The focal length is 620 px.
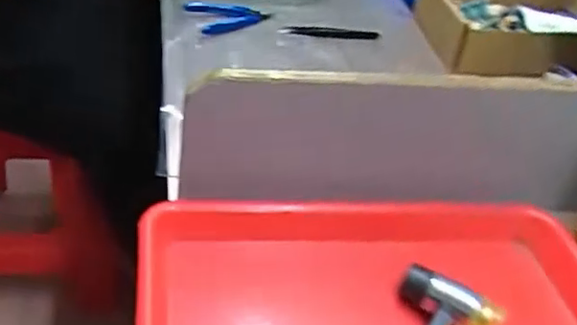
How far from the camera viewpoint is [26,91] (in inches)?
37.90

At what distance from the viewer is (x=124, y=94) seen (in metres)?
0.921

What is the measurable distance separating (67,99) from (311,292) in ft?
2.173

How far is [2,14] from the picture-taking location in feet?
2.773

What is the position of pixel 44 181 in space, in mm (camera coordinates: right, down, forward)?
(-571, 45, 1394)

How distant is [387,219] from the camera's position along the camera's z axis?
1.617 feet

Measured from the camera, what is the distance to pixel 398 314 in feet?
1.489

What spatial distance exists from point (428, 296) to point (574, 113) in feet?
0.658

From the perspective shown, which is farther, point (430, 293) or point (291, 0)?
point (291, 0)

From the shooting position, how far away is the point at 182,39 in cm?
73.1

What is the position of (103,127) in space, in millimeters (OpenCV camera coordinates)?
(-307, -59, 994)

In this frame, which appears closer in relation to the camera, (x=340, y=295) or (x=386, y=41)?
(x=340, y=295)

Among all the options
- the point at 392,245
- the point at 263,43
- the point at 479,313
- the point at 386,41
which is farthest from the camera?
the point at 386,41

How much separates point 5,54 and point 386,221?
695 millimetres

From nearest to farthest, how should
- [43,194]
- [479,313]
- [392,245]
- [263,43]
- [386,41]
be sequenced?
[479,313], [392,245], [263,43], [386,41], [43,194]

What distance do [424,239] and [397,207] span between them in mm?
34

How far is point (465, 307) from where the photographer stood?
0.424 m

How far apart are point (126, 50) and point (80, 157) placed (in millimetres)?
318

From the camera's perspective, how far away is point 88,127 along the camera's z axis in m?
1.004

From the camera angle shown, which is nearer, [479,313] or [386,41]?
[479,313]

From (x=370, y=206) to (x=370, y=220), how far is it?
0.010m

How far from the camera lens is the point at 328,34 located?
0.785 metres

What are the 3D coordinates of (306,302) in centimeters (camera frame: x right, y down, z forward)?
(1.2, 10.1, 44.9)
